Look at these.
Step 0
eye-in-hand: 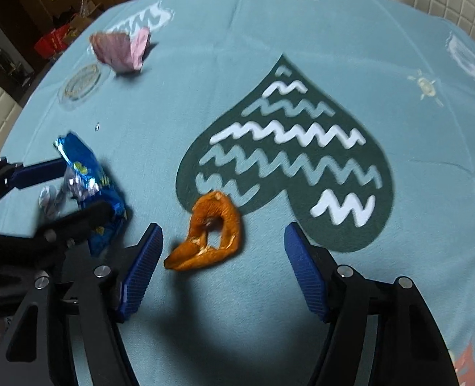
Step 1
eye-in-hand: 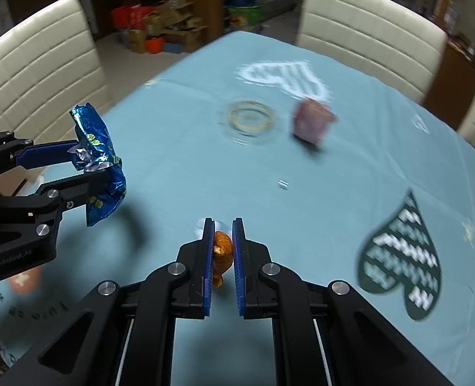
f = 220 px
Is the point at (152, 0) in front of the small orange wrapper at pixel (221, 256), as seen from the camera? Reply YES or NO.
NO
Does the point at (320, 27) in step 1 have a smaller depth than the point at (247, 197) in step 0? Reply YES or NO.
NO
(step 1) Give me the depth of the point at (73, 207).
approx. 107 mm
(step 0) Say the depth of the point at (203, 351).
approx. 107 mm
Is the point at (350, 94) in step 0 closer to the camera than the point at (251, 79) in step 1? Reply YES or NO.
YES
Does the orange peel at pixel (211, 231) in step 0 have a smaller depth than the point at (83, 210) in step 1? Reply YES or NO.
YES
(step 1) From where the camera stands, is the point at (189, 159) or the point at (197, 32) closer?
the point at (189, 159)
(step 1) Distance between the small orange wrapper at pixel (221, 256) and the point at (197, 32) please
approx. 2302 mm
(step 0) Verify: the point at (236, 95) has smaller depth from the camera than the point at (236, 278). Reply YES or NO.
NO
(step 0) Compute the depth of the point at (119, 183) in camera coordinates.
approx. 154 mm
